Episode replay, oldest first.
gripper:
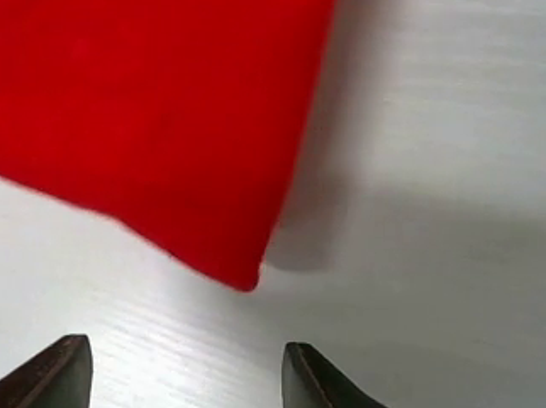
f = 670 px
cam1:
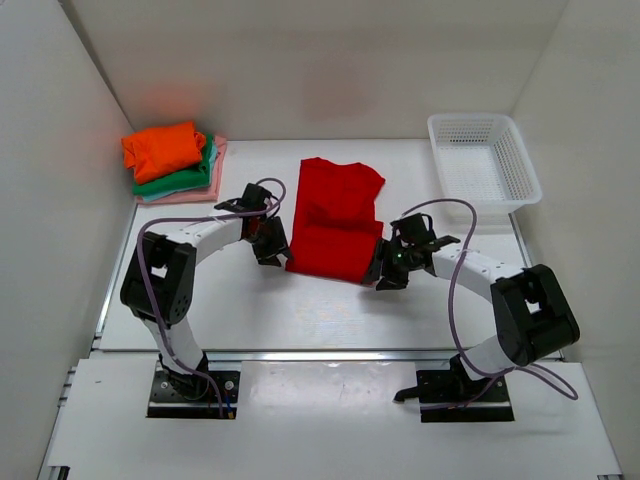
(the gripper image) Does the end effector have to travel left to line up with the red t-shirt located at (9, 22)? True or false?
True.
